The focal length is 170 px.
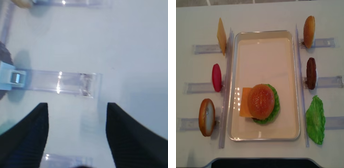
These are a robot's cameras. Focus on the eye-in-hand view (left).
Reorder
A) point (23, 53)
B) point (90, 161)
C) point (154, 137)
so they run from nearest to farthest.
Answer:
point (154, 137) → point (90, 161) → point (23, 53)

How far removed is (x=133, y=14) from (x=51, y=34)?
5.14 inches

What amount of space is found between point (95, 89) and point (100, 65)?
0.124 ft

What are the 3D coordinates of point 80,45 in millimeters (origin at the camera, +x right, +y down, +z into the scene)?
(-5, -61, 264)

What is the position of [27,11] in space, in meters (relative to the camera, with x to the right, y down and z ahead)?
(-0.094, -0.120, 0.279)

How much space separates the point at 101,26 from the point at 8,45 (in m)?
0.15

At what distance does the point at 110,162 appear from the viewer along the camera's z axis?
0.801 feet

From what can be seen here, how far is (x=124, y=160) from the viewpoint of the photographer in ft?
0.28

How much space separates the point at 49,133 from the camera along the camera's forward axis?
254 mm

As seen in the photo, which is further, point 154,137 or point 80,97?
point 80,97

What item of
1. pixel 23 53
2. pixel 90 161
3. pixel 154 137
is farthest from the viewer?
pixel 23 53

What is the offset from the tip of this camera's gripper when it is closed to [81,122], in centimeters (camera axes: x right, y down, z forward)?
(0.1, 3.6, 12.9)

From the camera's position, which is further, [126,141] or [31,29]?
[31,29]

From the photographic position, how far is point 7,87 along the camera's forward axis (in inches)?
9.71

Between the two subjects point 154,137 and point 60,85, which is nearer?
point 154,137

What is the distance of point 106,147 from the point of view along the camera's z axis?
9.69 inches

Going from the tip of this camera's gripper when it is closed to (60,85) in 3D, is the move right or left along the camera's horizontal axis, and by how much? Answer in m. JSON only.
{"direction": "left", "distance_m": 0.031}

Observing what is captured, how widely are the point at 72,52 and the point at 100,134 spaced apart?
128 millimetres

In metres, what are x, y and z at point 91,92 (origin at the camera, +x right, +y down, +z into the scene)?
(0.011, 0.012, 0.255)

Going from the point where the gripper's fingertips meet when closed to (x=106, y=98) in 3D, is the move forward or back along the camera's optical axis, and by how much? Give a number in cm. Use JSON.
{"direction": "forward", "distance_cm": 12.9}

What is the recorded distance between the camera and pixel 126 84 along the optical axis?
0.25 m

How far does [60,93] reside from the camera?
0.849ft

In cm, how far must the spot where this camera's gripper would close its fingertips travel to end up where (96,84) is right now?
13.6

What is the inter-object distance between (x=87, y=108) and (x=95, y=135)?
4.0 cm

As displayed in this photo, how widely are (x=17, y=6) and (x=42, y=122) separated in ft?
0.82

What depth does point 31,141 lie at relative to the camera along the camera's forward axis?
8.4cm

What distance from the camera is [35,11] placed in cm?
27.7
